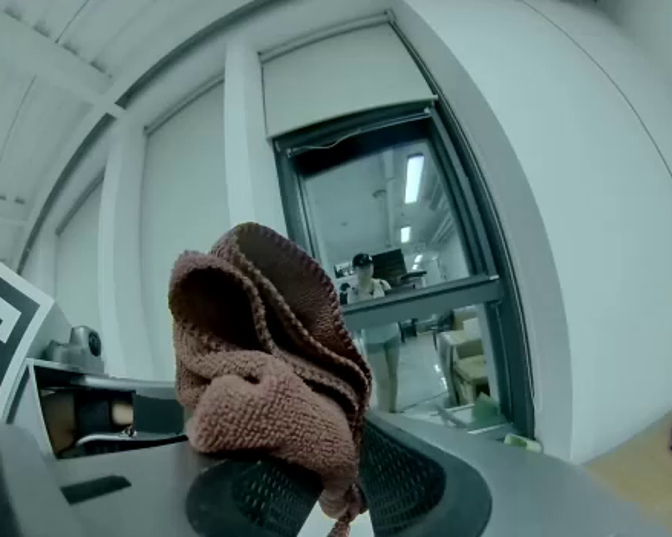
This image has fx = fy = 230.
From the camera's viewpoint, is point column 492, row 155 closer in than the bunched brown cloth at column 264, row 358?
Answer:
no
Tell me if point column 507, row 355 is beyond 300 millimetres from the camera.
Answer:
yes
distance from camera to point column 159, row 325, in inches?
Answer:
approx. 38.9 inches
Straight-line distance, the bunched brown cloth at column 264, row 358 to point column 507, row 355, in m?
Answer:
approx. 0.998 metres
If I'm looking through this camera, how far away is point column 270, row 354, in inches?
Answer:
approx. 3.1 inches
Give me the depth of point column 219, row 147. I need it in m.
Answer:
approx. 1.035 metres
